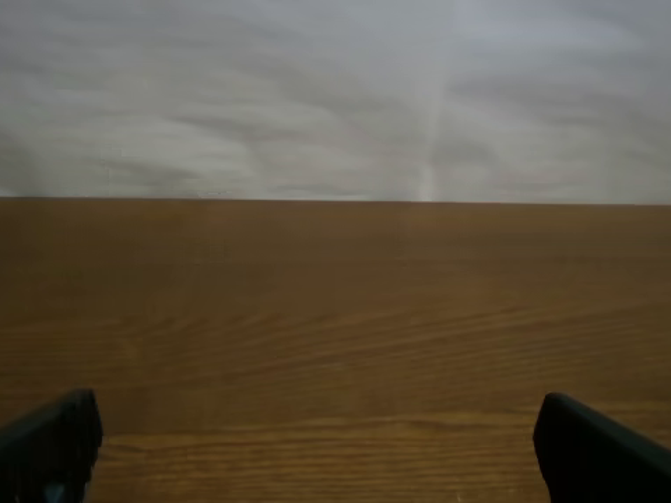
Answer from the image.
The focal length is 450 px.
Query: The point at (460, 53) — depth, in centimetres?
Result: I'd estimate 59.9 cm.
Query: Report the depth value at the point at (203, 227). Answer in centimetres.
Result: About 55.6 cm.
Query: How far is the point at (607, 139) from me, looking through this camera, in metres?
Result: 0.699 m, roughly.
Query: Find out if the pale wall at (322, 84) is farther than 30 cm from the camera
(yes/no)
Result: Yes
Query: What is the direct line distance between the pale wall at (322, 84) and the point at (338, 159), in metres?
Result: They're about 0.105 m apart.
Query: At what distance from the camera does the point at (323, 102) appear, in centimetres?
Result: Roughly 59.9 cm from the viewpoint.
